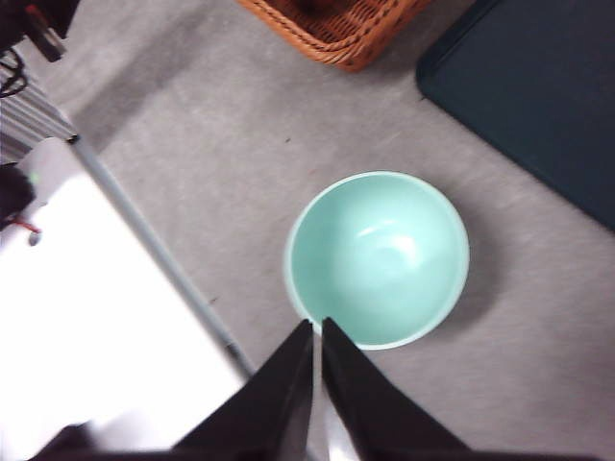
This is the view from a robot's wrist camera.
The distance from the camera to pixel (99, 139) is 47 cm.
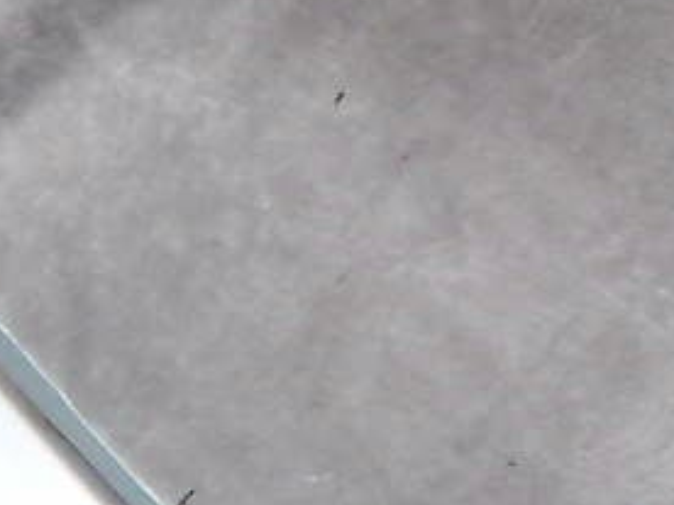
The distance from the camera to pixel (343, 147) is 41 cm.
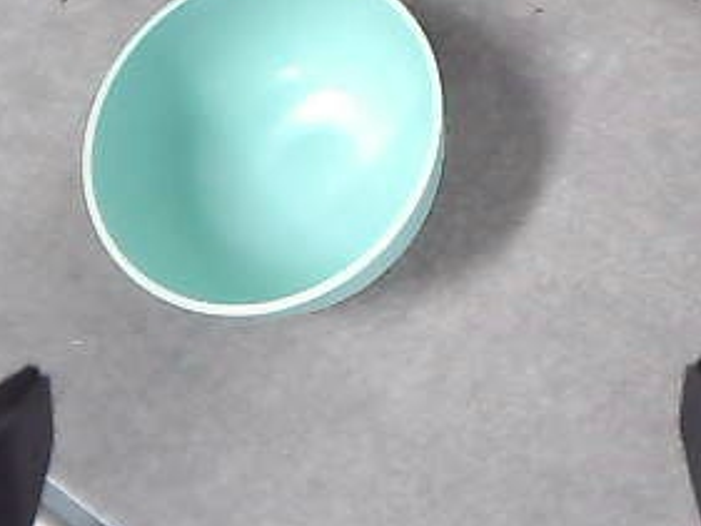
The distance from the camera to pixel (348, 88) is 38 cm.
